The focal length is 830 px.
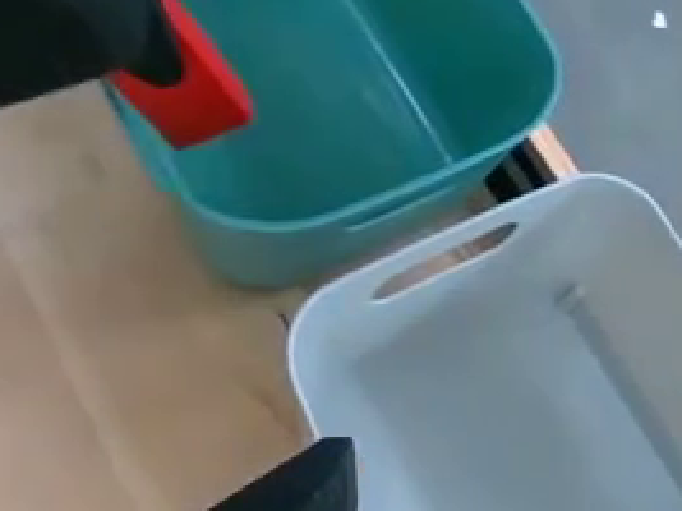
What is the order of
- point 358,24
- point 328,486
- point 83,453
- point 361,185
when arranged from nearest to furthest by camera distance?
1. point 328,486
2. point 83,453
3. point 361,185
4. point 358,24

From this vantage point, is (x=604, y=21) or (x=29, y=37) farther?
(x=604, y=21)

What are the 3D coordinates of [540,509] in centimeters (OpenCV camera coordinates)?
(7.8, 10.0, 31.0)

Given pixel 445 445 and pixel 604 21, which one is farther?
pixel 604 21

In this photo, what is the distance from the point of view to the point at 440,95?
37.7 cm

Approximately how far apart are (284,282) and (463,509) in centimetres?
11.2

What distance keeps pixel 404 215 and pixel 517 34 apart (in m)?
0.084

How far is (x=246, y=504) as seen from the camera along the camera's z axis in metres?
0.086

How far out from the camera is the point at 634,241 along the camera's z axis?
0.288m

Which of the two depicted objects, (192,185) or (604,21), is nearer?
(192,185)

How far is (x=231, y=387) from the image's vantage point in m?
0.318

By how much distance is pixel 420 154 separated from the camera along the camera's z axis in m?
0.377

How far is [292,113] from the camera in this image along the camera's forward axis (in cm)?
37.7

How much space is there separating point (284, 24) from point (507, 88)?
0.118 meters

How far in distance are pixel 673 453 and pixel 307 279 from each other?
6.48 inches

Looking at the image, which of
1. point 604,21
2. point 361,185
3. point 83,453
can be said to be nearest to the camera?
point 83,453

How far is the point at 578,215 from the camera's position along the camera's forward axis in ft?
0.966

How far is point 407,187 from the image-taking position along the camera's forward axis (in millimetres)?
288

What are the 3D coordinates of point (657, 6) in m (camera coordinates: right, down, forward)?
(0.661, -0.522, 1.688)

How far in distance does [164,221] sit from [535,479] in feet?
0.586

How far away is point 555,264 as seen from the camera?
328mm

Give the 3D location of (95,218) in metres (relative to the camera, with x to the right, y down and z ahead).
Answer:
(-0.092, -0.013, 0.341)

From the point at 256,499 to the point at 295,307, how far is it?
0.819 feet
